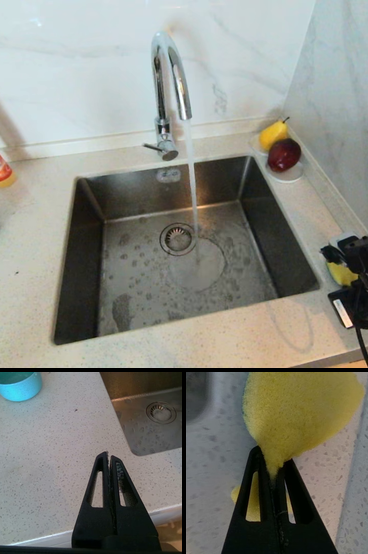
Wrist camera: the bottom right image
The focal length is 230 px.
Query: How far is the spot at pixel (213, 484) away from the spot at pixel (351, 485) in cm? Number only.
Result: 9.8
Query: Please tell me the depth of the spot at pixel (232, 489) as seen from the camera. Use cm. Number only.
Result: 13.6
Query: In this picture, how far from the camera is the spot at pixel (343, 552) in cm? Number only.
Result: 17.8
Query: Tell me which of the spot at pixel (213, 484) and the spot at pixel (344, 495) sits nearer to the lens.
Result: spot at pixel (213, 484)
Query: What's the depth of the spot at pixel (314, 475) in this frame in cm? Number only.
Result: 15.9
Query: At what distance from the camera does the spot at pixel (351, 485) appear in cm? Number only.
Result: 17.0
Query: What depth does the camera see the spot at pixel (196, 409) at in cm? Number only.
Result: 12.0
